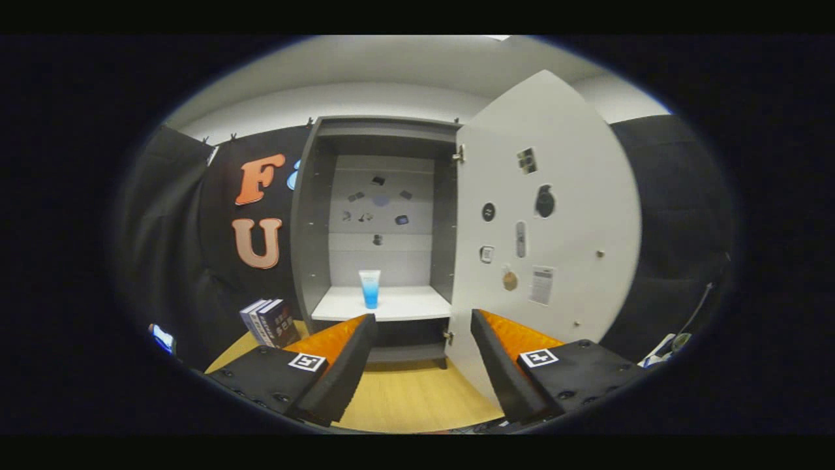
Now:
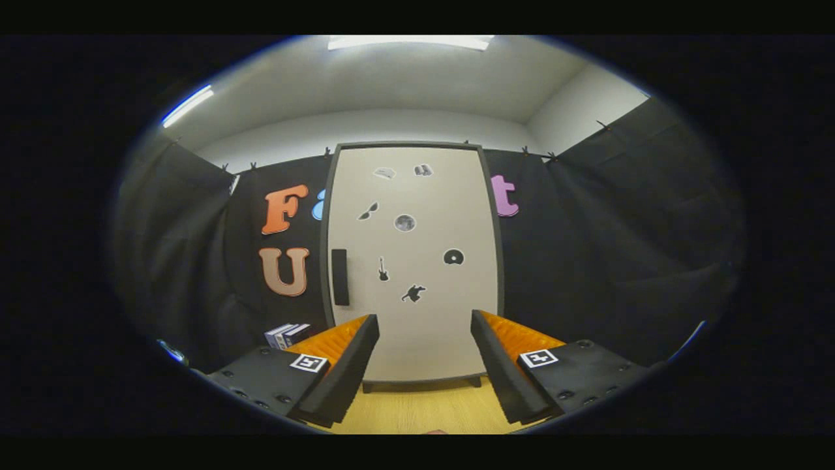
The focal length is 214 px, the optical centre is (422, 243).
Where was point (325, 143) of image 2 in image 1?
[309, 114]
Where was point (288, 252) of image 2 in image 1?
[261, 223]
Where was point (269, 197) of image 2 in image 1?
[245, 167]
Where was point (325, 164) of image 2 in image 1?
[305, 134]
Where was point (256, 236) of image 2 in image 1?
[229, 207]
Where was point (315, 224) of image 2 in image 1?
[288, 194]
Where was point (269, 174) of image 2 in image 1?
[247, 144]
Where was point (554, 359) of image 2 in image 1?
on the gripper
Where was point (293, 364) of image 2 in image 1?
on the gripper
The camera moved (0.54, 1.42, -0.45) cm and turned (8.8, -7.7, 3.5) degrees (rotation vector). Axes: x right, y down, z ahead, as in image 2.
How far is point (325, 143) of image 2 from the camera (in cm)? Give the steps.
In image 1: (309, 114)
Lens distortion: too large to triangulate
Estimated depth ≈ 182.1 cm
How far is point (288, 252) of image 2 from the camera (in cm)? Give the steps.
In image 1: (261, 223)
Lens distortion: too large to triangulate
Estimated depth ≈ 89.9 cm
